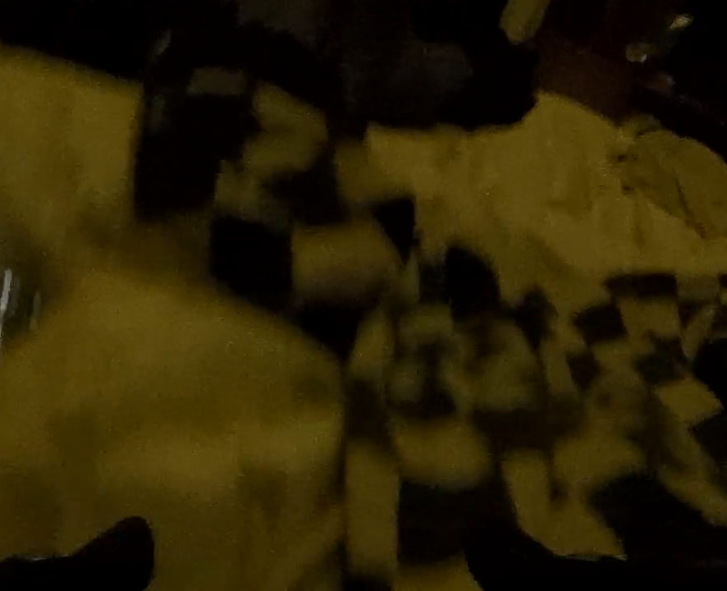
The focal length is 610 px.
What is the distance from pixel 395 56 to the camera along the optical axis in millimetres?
736

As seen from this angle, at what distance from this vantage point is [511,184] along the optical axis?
0.784 metres

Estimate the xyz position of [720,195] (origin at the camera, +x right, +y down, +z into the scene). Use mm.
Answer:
(623, -189, 932)

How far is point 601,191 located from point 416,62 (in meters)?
0.359

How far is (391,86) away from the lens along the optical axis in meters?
0.724

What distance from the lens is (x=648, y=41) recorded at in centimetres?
175.1

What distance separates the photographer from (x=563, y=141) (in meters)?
0.916

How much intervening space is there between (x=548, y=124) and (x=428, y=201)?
45.8 centimetres

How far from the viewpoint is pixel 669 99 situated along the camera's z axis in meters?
1.739

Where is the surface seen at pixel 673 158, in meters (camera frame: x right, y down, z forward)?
(0.563, -0.260, 0.999)

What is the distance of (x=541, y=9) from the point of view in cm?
184.1

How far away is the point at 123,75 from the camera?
0.460 metres

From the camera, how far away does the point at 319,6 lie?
718mm

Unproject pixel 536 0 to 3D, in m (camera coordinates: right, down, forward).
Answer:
(0.574, -0.977, 1.797)
